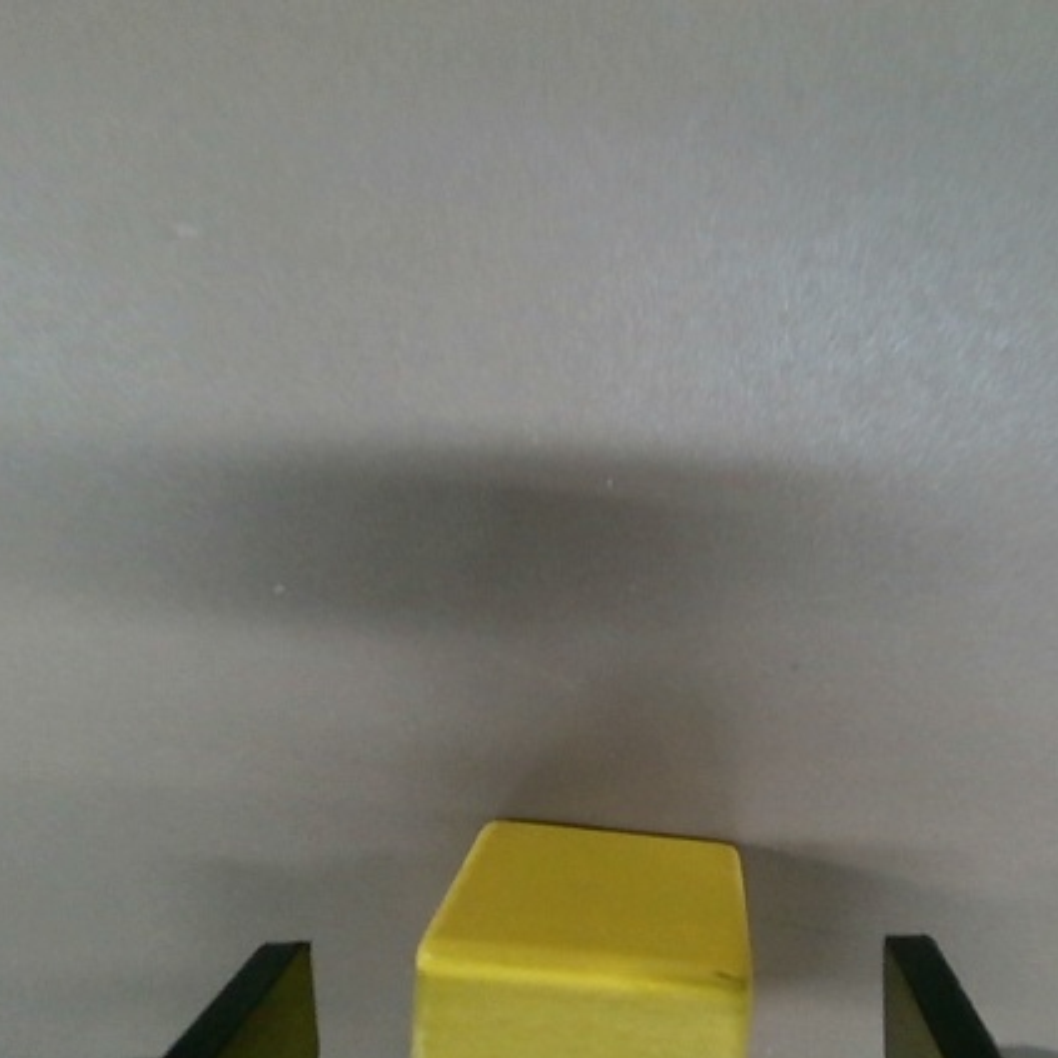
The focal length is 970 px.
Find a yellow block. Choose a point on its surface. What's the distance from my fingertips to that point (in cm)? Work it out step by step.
Where the fingertips would meet: at (600, 956), depth ≈ 16.4 cm
Yellow block: at (584, 1001), depth ≈ 13.7 cm
Forward = object depth - fingertip depth = 13.7 - 16.4 = -2.7 cm
Right of the fingertips ≈ -0.1 cm
Down from the fingertips ≈ -0.3 cm
Distance = √(forward² + right² + down²) = √((-2.7)² + (-0.1)² + (-0.3)²) = 2.7 cm
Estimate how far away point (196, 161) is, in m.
0.167
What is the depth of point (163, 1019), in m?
0.195
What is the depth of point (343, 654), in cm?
18.1
